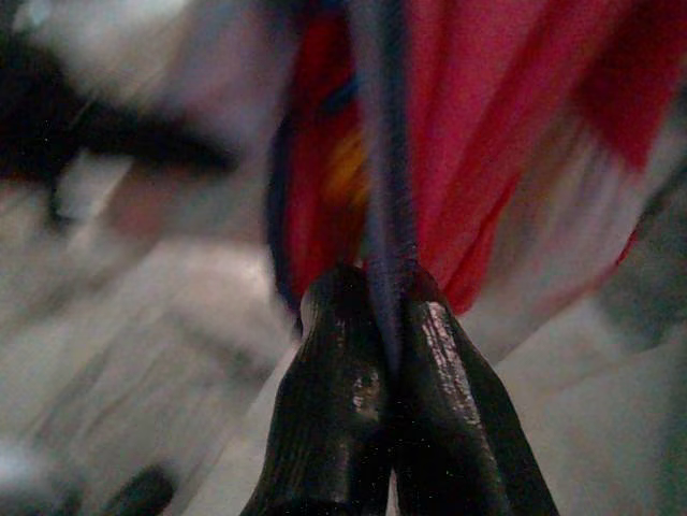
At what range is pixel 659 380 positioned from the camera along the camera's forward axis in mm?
827

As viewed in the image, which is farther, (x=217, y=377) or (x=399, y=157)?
(x=217, y=377)

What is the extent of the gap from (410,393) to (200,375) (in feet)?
2.438

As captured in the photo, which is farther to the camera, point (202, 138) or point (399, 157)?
point (202, 138)

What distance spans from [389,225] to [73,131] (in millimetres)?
145

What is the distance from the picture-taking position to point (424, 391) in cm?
6.0

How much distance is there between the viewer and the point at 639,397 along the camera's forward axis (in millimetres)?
809

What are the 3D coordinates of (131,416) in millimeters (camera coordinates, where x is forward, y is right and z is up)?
(695, -336, -258)

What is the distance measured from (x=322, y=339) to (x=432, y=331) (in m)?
0.017

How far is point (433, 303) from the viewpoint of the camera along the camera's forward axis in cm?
7.0

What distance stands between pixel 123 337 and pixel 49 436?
0.180 m

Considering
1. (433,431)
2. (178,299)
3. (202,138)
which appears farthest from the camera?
(178,299)

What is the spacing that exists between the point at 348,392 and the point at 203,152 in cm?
15.3

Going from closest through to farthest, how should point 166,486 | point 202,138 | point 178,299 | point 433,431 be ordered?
point 433,431
point 202,138
point 166,486
point 178,299

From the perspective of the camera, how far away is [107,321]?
0.790 m

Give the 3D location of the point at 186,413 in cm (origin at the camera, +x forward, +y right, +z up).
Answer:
(70.1, -25.0, -25.5)

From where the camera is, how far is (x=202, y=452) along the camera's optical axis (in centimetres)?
66.9

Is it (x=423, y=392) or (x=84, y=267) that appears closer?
(x=423, y=392)

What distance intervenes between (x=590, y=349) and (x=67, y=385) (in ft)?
3.118

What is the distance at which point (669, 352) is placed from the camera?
2.792 feet

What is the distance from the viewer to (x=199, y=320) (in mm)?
796

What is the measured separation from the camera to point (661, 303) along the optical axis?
89.2 cm

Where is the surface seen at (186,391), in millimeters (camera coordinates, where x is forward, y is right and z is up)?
(721, -258, -226)
